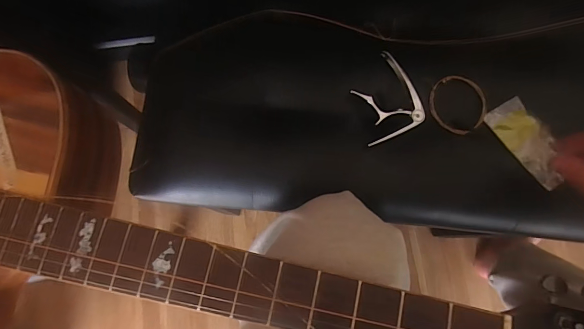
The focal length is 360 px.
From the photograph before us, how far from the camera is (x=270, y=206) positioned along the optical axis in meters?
0.39

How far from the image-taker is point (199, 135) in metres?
0.38

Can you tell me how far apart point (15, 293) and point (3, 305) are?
1.4 centimetres

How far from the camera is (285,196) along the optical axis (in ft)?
1.30

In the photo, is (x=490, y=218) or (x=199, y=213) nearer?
(x=490, y=218)

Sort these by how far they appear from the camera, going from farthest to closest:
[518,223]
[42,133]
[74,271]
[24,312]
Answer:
[24,312]
[518,223]
[42,133]
[74,271]

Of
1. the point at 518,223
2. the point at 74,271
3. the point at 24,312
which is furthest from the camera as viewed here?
the point at 24,312

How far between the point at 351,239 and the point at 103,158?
0.855 ft

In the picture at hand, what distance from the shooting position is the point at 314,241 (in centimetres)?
29.1

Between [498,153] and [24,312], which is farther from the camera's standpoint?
[24,312]

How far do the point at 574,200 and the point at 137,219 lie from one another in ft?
2.76

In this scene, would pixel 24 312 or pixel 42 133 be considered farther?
pixel 24 312

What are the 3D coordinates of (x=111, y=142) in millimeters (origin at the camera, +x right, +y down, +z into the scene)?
(-194, -24, 384)

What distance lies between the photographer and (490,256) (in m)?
0.81

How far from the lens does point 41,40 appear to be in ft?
2.17

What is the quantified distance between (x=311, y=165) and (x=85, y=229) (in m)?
0.23

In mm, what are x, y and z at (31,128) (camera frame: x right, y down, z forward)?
(-221, -30, 303)

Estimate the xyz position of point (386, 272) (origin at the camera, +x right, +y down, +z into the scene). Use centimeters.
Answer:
(7.6, 8.7, 28.8)

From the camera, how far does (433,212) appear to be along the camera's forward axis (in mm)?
407

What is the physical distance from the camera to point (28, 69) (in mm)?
314

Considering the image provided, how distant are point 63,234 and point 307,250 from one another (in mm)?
191

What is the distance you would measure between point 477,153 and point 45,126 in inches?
16.49

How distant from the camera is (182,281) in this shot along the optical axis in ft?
0.88
